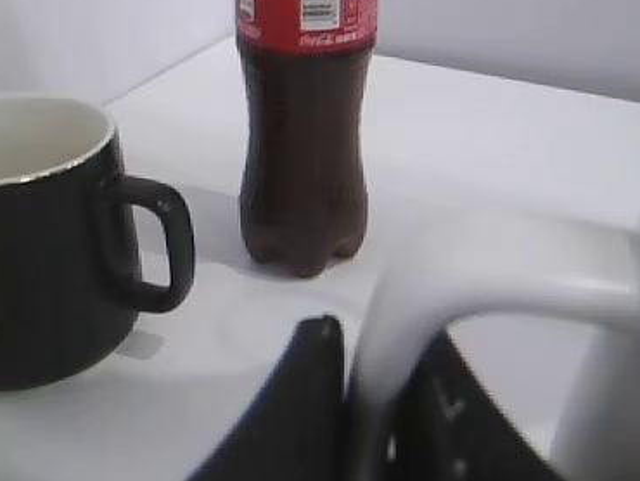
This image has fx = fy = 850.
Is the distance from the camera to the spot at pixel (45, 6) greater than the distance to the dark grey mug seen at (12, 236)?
Yes.

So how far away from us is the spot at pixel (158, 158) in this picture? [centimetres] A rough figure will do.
51

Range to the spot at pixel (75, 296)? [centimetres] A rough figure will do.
33

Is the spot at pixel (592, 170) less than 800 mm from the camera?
Yes.

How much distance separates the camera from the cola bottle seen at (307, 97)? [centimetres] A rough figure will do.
36

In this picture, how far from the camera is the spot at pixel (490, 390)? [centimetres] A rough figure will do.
34

